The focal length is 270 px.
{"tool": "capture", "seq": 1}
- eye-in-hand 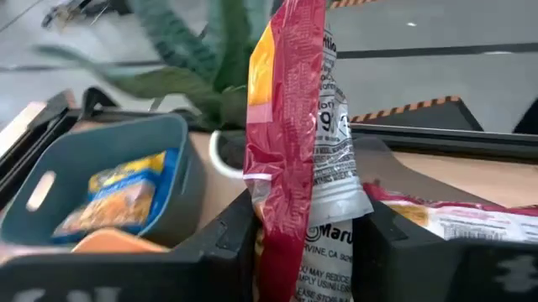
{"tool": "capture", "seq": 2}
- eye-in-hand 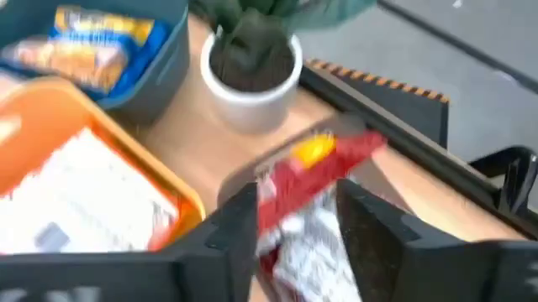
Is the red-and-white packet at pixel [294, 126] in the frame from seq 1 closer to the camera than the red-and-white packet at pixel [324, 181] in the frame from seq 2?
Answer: Yes
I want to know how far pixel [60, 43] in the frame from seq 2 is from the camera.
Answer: Roughly 271 millimetres
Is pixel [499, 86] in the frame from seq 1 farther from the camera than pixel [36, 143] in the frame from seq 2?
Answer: Yes
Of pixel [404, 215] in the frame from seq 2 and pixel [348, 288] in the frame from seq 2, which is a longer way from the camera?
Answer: Pixel [348, 288] in the frame from seq 2
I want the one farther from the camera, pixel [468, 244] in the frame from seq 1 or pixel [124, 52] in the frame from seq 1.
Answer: Pixel [124, 52] in the frame from seq 1
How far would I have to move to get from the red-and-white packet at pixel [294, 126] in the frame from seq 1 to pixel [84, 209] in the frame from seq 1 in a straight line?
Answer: Roughly 334 millimetres
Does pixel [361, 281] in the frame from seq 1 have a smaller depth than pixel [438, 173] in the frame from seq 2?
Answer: Yes
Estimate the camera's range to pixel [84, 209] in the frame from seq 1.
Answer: Roughly 312 millimetres
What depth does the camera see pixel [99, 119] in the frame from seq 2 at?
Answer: Roughly 221 millimetres
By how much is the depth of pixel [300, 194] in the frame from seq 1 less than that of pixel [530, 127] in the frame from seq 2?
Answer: 1239 millimetres
